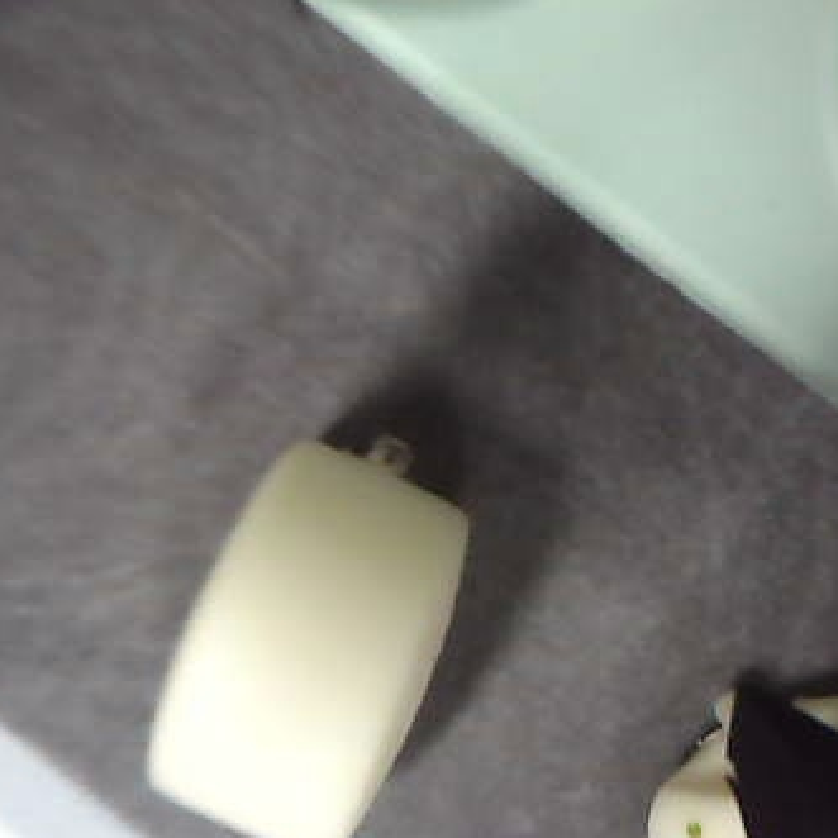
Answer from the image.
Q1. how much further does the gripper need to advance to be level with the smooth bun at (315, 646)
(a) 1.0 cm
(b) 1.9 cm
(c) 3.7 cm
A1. (c) 3.7 cm

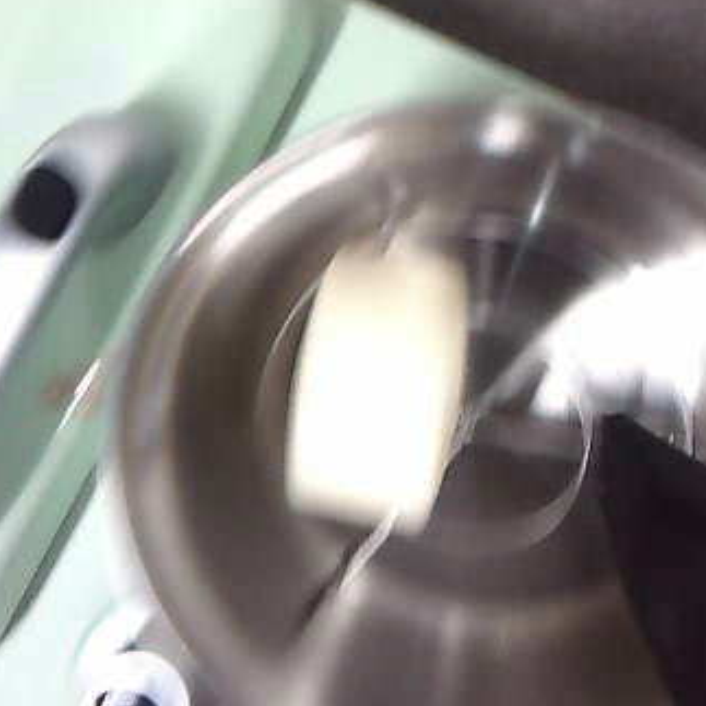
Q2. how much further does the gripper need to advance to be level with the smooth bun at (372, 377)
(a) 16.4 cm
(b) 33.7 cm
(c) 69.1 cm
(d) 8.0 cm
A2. (d) 8.0 cm

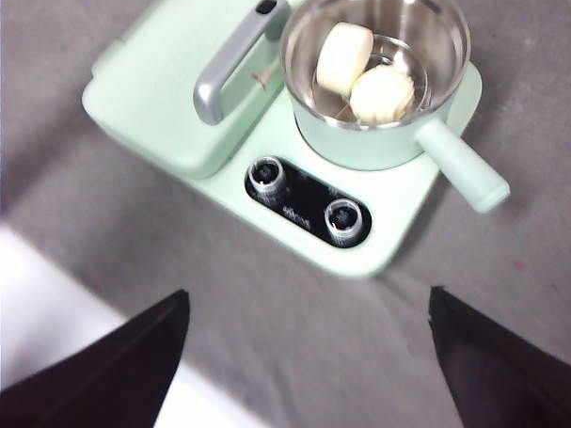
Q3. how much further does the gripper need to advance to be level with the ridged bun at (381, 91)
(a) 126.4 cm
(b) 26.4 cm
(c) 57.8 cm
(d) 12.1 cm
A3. (b) 26.4 cm

